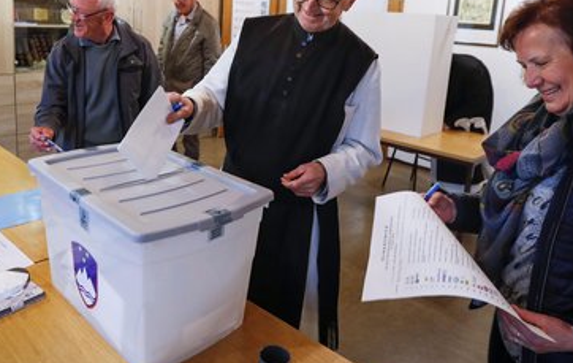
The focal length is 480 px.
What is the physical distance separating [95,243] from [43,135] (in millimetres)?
1184

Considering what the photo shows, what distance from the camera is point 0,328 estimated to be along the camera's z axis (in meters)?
1.00

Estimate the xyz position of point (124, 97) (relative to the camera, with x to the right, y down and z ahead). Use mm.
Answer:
(-765, -395, 2143)

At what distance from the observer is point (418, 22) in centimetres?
323

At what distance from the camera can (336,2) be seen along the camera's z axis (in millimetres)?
1449

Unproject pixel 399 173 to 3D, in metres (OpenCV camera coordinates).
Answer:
(1.19, -0.11, 5.31)

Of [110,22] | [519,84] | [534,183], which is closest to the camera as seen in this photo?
[534,183]

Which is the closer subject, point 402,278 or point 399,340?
point 402,278

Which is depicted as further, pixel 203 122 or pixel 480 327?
pixel 480 327

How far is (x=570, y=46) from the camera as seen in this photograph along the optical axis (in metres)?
1.01

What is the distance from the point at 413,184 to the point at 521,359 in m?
3.61

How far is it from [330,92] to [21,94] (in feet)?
11.9

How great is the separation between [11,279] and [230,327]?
554mm

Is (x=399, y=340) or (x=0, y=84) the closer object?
(x=399, y=340)

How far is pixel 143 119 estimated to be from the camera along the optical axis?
1.03 metres

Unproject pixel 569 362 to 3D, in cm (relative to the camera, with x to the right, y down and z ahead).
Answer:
(55, 35, 107)

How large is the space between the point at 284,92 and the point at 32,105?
3564mm

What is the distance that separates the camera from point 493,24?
504 cm

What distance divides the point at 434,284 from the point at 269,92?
2.90 ft

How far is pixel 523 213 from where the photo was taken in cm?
113

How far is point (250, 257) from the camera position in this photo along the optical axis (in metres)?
1.02

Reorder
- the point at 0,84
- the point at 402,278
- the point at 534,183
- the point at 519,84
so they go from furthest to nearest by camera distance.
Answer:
the point at 519,84, the point at 0,84, the point at 534,183, the point at 402,278

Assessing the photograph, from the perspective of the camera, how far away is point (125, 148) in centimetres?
101
